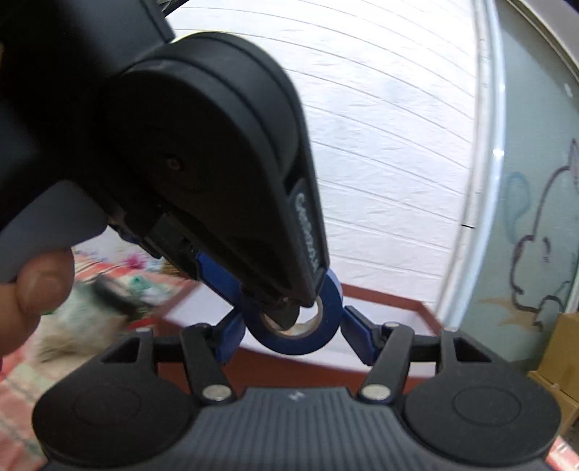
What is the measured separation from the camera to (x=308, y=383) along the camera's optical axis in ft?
0.67

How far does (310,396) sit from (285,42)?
2.156 feet

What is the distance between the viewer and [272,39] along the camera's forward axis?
482 mm

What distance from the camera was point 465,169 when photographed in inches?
24.19

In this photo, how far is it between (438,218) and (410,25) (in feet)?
1.81

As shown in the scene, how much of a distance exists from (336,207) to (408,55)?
1.505 ft

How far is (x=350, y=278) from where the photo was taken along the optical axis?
636 millimetres

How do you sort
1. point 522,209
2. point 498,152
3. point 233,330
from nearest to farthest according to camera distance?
point 233,330 < point 498,152 < point 522,209

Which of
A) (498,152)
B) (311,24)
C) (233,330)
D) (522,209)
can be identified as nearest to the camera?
(233,330)

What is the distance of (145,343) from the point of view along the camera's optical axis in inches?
2.90

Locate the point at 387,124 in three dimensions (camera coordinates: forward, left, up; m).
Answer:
(0.560, -0.214, 0.281)

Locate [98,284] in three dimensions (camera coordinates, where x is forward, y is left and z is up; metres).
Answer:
(0.294, 0.266, -0.053)

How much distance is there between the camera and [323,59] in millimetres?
508

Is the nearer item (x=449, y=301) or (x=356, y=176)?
(x=356, y=176)

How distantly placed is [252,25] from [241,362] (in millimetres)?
660

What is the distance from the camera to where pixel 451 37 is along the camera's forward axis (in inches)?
20.74

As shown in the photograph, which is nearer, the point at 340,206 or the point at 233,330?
the point at 233,330

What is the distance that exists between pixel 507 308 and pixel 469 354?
115.3 cm

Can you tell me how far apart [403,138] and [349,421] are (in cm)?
65.0

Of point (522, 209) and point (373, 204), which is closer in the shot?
point (373, 204)

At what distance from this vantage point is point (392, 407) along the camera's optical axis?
0.167 ft

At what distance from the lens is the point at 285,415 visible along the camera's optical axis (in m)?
0.05

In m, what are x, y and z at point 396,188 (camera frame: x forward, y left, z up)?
(0.599, -0.237, 0.135)
